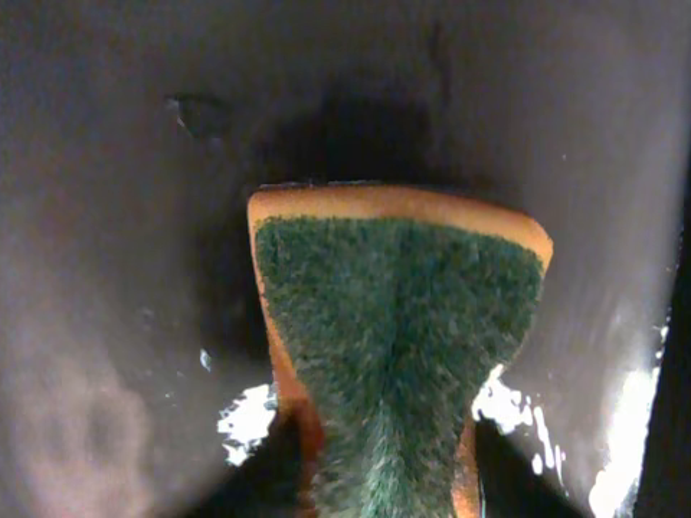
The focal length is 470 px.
1. Could you tell me how far apart point (598, 351) and point (317, 361) really are?
[1] 310 millimeters
[2] 150 millimeters
[3] 73 millimeters
3
2. What's the z-distance of point (593, 123) from the camera?
[1] 205 millimeters
[2] 97 millimeters
2
3. Which one's nearer, point (317, 361) or point (598, 351)?
[1] point (598, 351)
[2] point (317, 361)
2
4. What is the distance between point (488, 114) and point (244, 135), measured point to point?
[1] 20 millimeters
[2] 32 millimeters
[3] 51 millimeters
3
